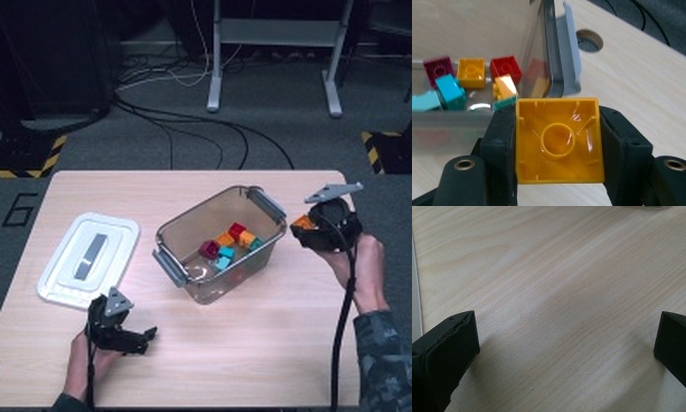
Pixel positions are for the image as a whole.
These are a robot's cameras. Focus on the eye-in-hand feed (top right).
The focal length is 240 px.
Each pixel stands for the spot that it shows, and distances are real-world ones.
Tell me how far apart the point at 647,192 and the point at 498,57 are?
0.941 ft

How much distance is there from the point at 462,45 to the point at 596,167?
0.270 metres

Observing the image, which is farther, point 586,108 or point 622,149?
point 586,108

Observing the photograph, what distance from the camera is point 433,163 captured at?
0.259m

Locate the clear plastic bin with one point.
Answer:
(544, 42)

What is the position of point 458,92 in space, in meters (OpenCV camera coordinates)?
(-0.101, -0.012, 0.265)

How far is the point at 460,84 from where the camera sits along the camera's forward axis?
11.29 inches

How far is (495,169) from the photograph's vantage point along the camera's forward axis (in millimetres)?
69

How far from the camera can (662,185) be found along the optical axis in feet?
0.201

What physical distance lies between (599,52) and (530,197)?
0.243 meters

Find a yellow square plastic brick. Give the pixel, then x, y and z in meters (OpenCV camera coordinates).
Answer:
(559, 140), at (0.003, 0.013, 0.087)

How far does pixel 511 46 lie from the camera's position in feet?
1.011

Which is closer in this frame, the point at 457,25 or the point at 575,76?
the point at 575,76

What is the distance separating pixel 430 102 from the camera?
9.94 inches

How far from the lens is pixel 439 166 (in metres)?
0.259

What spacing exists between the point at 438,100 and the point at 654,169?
24.1 centimetres

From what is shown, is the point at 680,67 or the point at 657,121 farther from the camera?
the point at 680,67

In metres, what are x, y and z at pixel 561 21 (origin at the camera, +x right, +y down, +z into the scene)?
(0.011, -0.076, 0.229)

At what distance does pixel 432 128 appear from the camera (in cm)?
15.2
